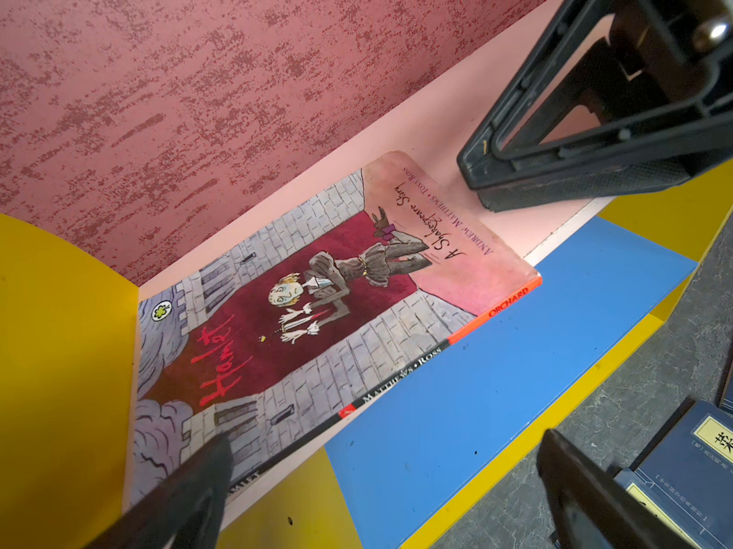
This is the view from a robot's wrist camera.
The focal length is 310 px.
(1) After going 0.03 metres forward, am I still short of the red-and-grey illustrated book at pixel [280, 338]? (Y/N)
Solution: Y
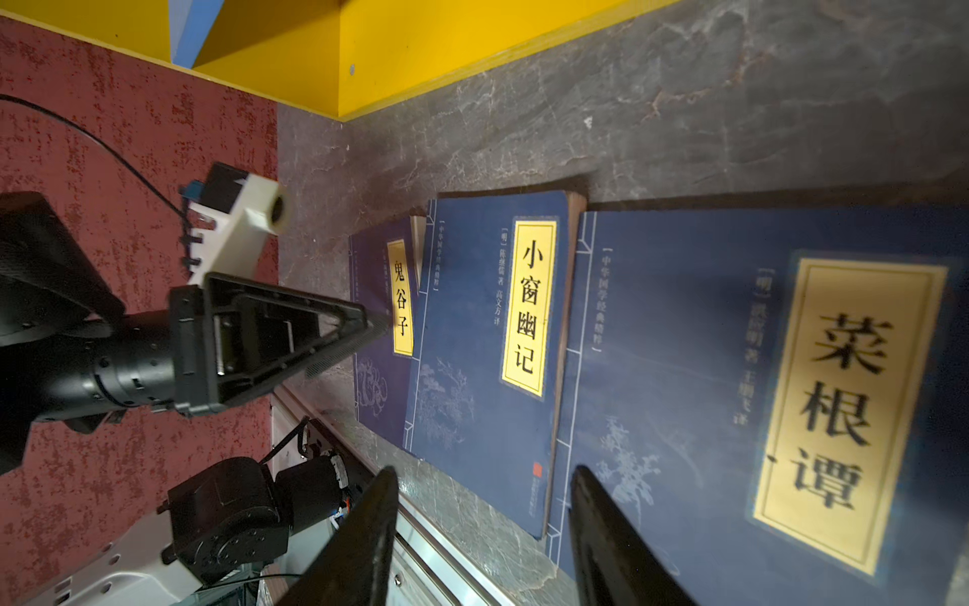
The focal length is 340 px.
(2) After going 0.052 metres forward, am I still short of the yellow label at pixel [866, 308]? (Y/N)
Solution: N
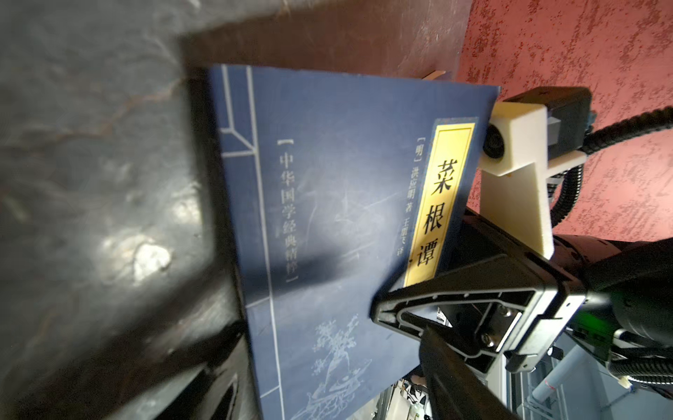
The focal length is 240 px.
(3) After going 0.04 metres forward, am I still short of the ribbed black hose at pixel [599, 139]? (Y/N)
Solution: Y
